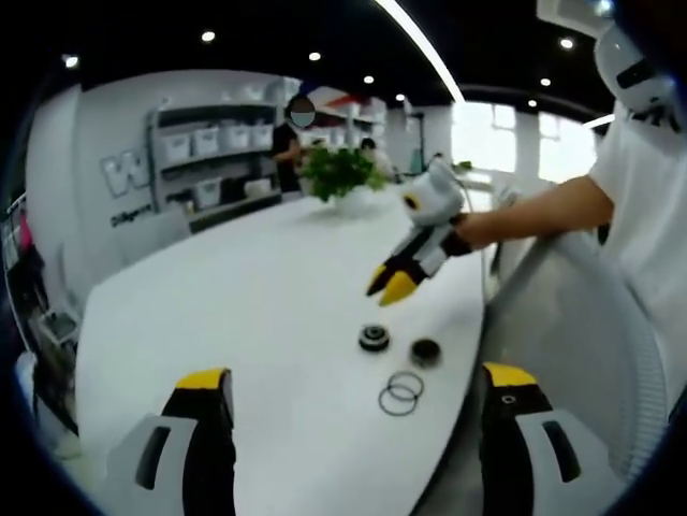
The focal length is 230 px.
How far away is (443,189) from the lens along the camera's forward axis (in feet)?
0.853

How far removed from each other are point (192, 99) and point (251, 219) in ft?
7.858

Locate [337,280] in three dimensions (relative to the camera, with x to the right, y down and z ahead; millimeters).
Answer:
(-28, 33, 490)

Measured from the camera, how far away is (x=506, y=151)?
3.608 metres

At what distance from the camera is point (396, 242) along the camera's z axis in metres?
0.667

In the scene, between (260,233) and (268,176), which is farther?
(268,176)

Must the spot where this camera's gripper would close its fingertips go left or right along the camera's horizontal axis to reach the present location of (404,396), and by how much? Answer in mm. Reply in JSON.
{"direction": "right", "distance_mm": 60}

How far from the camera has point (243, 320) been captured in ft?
1.223

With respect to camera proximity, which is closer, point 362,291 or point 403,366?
point 403,366

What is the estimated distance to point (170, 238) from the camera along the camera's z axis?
94.0cm

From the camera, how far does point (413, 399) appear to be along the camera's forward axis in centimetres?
22.7

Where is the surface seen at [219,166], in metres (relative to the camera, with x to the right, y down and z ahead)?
(-1.568, -1.179, 2.229)

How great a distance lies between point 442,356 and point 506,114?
556.8 centimetres

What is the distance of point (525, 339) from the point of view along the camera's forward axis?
9.29 inches

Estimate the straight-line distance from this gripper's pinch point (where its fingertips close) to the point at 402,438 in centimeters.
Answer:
14.9

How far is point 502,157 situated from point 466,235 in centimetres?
514.6

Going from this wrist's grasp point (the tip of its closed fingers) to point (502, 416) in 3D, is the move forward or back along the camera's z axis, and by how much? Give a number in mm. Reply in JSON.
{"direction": "back", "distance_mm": 59}

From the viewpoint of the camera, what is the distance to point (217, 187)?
2028 mm

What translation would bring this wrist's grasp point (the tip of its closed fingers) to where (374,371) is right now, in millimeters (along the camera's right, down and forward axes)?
(27, 79, 156)

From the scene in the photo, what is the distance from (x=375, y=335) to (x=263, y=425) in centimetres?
18.9

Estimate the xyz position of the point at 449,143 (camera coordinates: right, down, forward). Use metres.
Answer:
(2.251, -2.757, 4.333)

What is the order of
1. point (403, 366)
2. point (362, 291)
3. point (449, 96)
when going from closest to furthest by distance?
1. point (403, 366)
2. point (362, 291)
3. point (449, 96)

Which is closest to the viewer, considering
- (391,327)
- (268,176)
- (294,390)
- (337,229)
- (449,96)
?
(294,390)

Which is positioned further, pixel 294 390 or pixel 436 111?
pixel 436 111

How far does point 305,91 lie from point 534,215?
394.7 centimetres

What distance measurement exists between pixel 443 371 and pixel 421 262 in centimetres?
14.6

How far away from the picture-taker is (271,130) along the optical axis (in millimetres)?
2138
